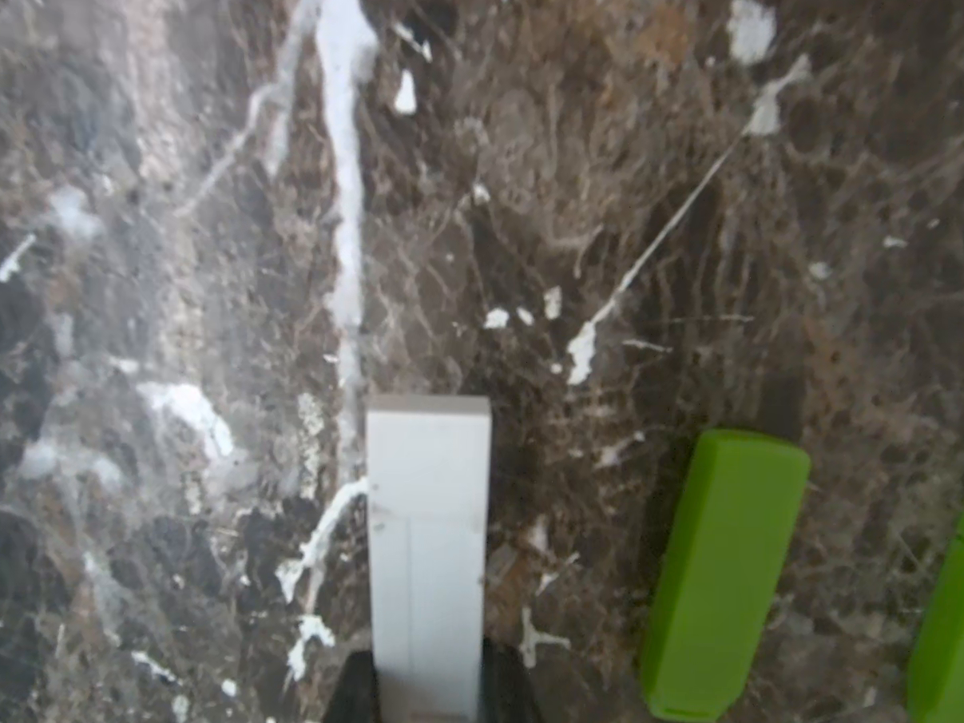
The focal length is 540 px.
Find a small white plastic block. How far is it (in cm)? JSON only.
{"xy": [430, 436], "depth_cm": 7.7}
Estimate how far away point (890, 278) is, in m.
0.099
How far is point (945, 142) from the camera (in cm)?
9.4
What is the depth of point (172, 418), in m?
0.101
